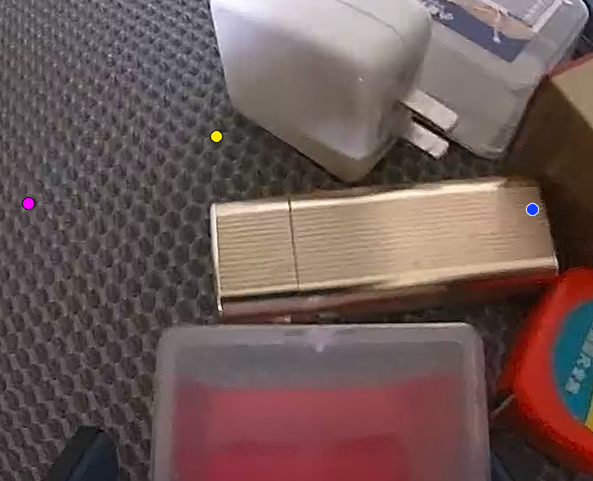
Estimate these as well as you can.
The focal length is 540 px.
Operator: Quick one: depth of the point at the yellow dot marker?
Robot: Roughly 15.2 cm from the viewpoint.
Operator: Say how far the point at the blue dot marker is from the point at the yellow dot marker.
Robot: Straight line: 9.0 cm.
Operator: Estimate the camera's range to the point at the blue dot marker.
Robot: Roughly 13.4 cm.
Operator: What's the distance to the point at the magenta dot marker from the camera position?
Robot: The point at the magenta dot marker sits about 14.5 cm away.
